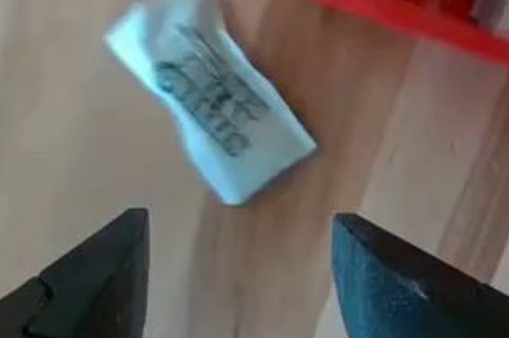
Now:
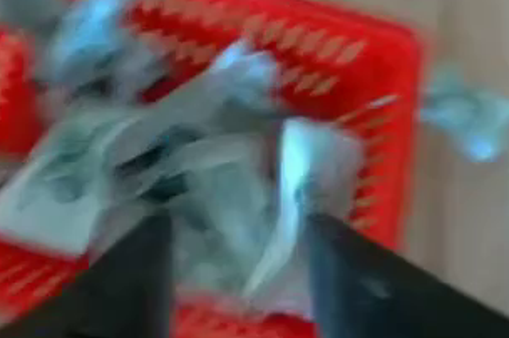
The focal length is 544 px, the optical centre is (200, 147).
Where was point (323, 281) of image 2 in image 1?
on the gripper
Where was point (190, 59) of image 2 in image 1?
out of view
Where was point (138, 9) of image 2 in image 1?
out of view
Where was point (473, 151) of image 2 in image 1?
out of view
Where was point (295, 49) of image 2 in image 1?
out of view
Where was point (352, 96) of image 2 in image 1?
out of view
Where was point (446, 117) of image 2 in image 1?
out of view
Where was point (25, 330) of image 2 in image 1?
on the gripper
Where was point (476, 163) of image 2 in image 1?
out of view
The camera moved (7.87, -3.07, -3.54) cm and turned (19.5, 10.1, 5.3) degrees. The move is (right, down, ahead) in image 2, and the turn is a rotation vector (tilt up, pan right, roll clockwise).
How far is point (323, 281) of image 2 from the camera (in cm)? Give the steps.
Same point in image 1: it moves with the camera, so can't triangulate
Depth by eye ≈ 9.7 cm
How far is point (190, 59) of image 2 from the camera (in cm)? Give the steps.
Same point in image 1: out of view, so can't triangulate
Depth by eye ≈ 20.7 cm
